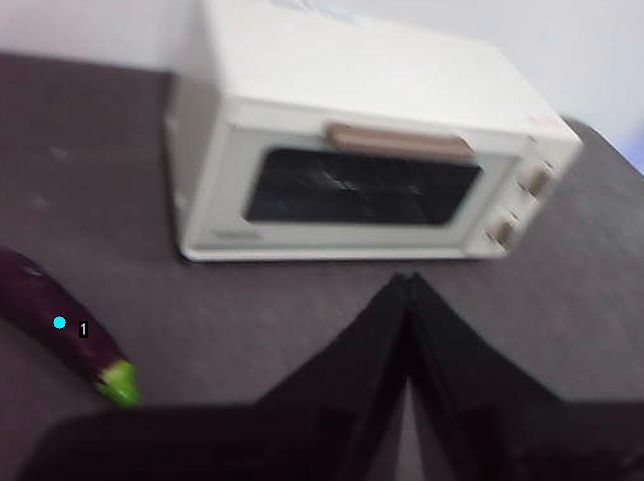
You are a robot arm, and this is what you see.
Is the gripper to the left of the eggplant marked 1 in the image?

No.

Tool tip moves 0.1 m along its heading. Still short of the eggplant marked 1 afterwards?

Yes.

